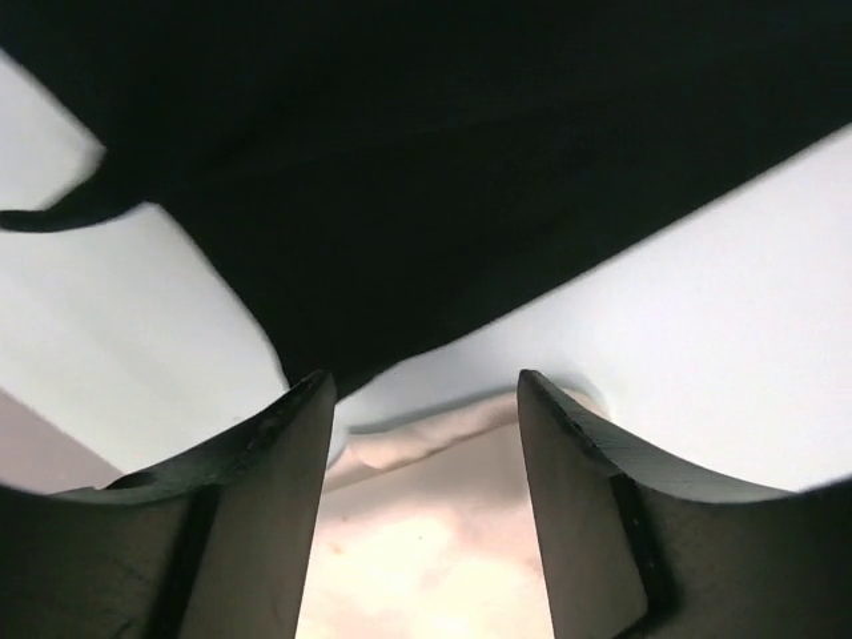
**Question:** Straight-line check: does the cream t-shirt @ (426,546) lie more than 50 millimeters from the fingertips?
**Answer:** yep

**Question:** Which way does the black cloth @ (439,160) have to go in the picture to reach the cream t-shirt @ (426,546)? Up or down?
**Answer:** down

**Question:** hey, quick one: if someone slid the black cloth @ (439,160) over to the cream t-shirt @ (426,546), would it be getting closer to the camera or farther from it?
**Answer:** farther

